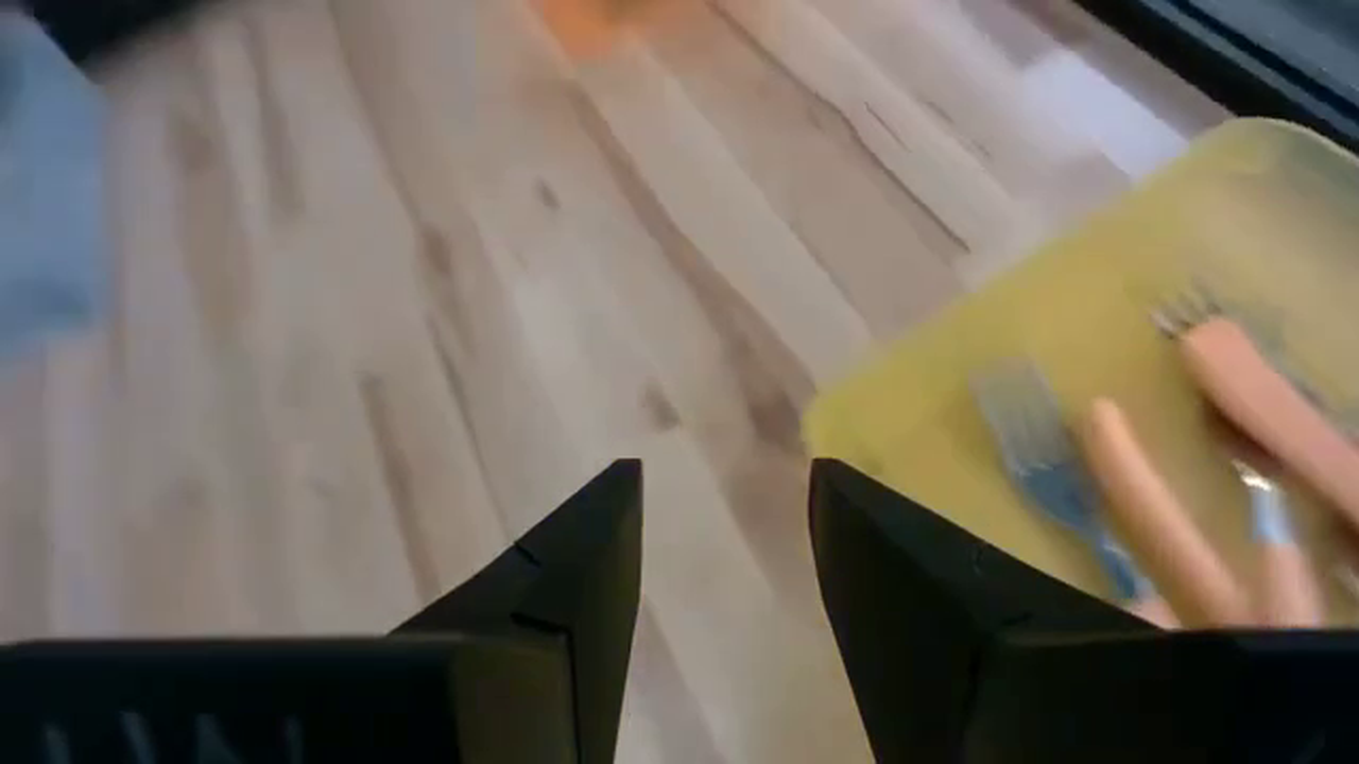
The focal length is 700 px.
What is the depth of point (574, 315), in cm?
33.2
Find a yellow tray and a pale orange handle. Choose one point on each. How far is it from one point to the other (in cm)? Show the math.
Yellow tray: pixel (1239, 219), depth: about 24.0 cm
Pale orange handle: pixel (1192, 574), depth: about 21.3 cm
Offset across the image: about 12.2 cm
Depth offset = 24.0 - 21.3 = 2.7 cm
Distance = sqrt(offset across the image^2 + depth offset^2) = sqrt(12.2^2 + 2.7^2) = 12.5 cm
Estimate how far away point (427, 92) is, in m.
0.431
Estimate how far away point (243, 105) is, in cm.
47.5
